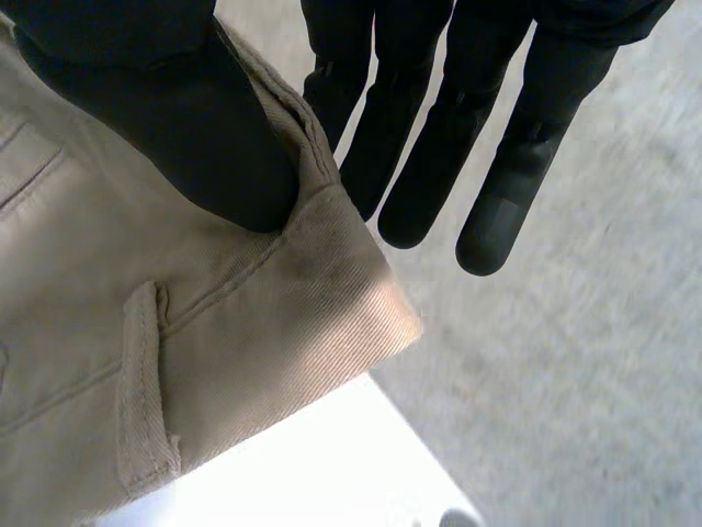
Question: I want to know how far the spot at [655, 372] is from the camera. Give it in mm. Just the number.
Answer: 629

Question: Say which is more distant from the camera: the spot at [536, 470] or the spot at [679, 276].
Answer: spot at [536, 470]

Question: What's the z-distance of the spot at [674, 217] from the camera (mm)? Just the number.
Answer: 597

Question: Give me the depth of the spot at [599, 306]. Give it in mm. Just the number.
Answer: 644

